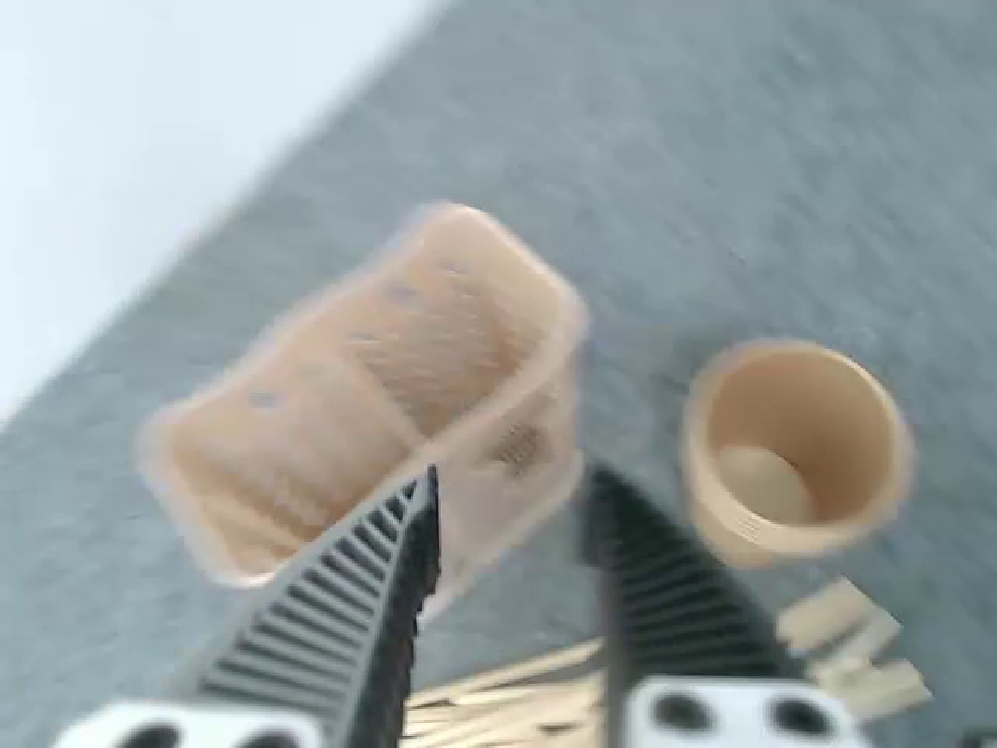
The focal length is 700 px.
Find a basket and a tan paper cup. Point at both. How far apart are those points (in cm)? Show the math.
Basket: pixel (433, 357), depth ~ 32.4 cm
Tan paper cup: pixel (798, 448), depth ~ 33.1 cm
Gap in the image plane ~ 17.6 cm
Depth gap = 33.1 - 32.4 = 0.7 cm
Straight-line distance = sqrt(gap in the image plane**2 + depth gap**2) = sqrt(17.6**2 + 0.7**2) = 17.6 cm
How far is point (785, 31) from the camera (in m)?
0.49
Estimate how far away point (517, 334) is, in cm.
30.8
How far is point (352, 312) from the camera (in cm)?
26.8
